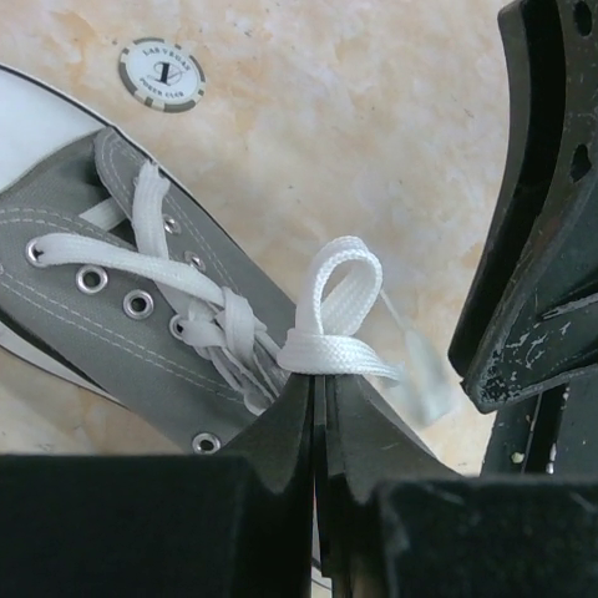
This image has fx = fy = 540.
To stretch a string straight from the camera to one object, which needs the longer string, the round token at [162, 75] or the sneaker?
the round token
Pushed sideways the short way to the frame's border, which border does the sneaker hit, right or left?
left
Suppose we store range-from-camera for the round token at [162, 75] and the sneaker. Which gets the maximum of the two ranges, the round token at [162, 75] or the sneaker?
the round token
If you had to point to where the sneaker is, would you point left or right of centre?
left
